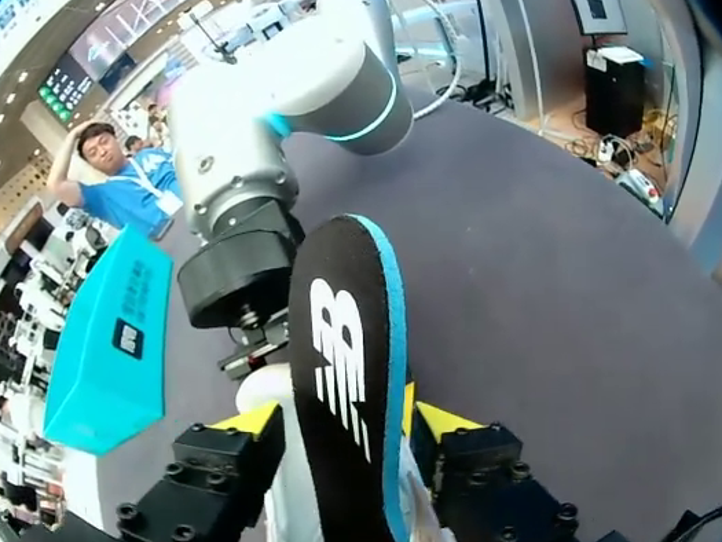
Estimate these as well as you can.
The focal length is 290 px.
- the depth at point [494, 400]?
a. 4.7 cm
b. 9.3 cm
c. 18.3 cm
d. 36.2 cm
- c
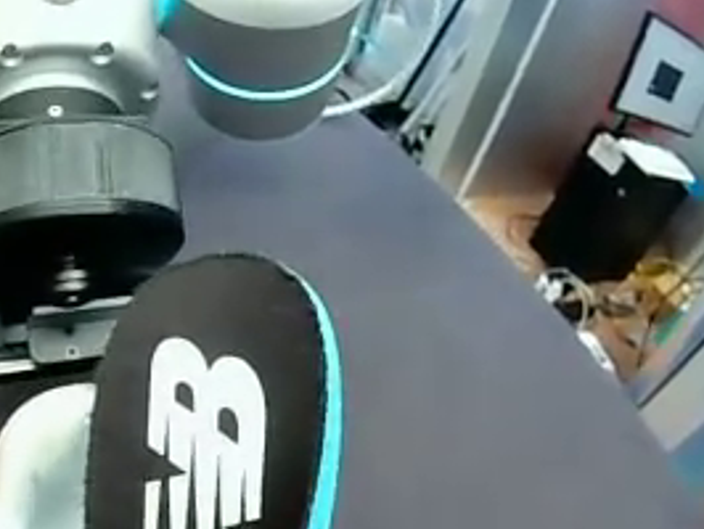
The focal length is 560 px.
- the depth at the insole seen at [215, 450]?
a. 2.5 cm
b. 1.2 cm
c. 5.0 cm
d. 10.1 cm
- d
